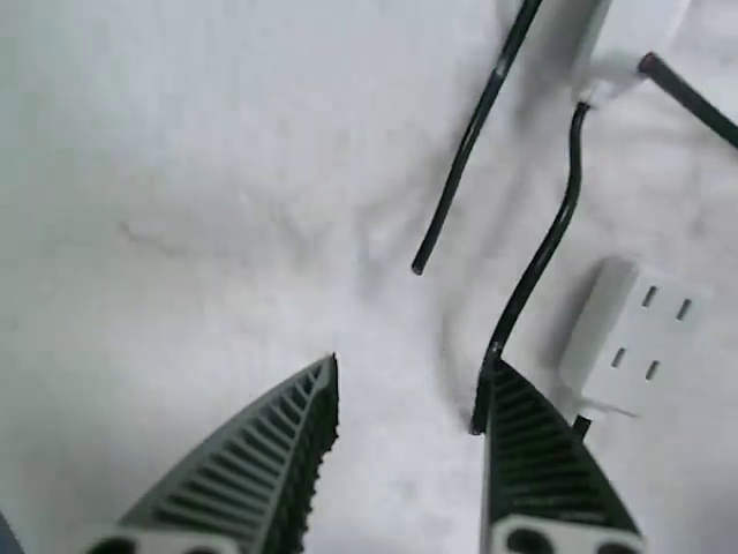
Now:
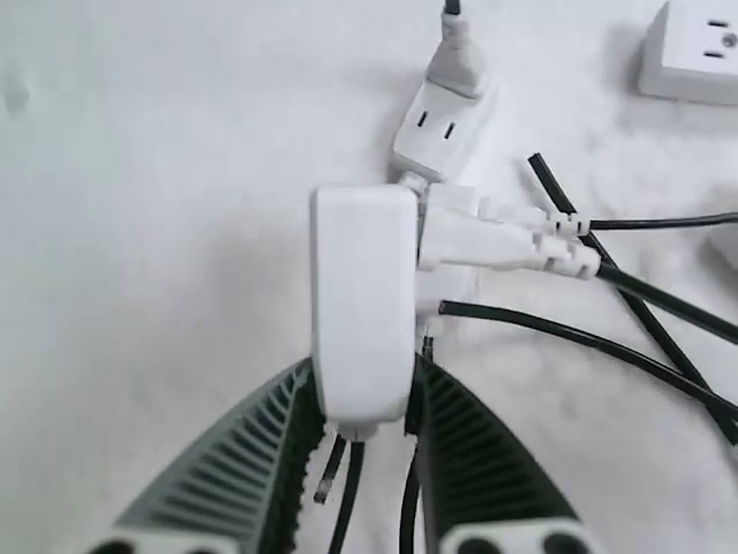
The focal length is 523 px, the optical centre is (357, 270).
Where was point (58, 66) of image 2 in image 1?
out of view
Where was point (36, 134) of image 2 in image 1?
out of view
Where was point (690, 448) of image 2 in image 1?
out of view
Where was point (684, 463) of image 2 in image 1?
out of view
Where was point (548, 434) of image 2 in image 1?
[663, 254]
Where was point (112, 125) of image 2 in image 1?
out of view
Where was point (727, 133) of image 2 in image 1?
out of view
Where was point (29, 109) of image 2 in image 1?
out of view
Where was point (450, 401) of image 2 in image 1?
on the gripper
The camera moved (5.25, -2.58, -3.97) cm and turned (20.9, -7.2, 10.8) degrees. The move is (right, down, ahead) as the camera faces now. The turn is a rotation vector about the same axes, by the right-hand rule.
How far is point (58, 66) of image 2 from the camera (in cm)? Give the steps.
Match in image 1: out of view, so can't triangulate
Depth by eye ≈ 23.2 cm
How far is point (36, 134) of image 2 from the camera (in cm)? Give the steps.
Match in image 1: out of view, so can't triangulate
Depth by eye ≈ 23.1 cm
